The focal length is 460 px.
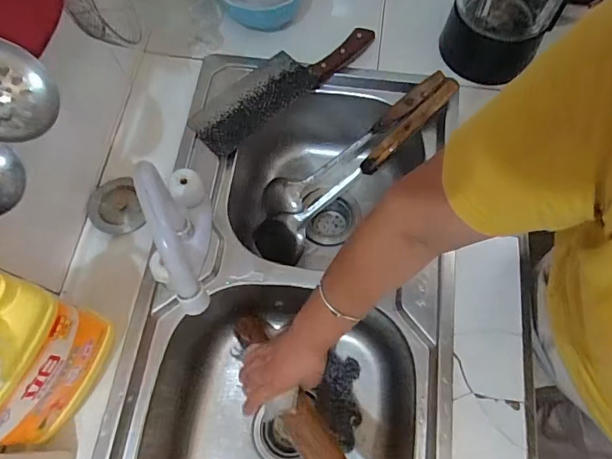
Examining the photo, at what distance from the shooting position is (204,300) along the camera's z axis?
14.89 inches

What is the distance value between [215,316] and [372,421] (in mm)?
285

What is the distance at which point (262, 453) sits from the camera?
679mm

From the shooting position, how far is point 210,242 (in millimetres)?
619

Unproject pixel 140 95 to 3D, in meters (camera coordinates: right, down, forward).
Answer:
(-0.237, -0.193, 0.682)

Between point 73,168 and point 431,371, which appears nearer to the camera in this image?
point 431,371

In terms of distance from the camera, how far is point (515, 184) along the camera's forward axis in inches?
11.34

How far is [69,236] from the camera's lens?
65.5 cm

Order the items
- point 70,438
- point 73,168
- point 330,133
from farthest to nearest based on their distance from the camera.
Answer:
point 330,133, point 73,168, point 70,438

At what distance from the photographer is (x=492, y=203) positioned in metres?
0.31

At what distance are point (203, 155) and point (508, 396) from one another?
49.7 cm

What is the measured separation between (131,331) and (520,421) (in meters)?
0.47

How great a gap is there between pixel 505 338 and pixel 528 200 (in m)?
0.32

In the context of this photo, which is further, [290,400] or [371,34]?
[371,34]

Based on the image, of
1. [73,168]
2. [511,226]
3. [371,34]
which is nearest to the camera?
[511,226]

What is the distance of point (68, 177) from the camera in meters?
0.63

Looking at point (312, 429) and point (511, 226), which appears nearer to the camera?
point (511, 226)

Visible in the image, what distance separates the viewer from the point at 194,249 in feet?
1.95

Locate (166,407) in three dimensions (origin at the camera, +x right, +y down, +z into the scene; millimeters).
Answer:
(-179, 229, 607)

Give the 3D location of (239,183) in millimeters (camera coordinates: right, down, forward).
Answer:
(-118, -83, 833)

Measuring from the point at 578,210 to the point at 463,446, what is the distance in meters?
0.43

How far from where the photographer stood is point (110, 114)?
2.005 feet

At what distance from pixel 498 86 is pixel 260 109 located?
0.36 metres
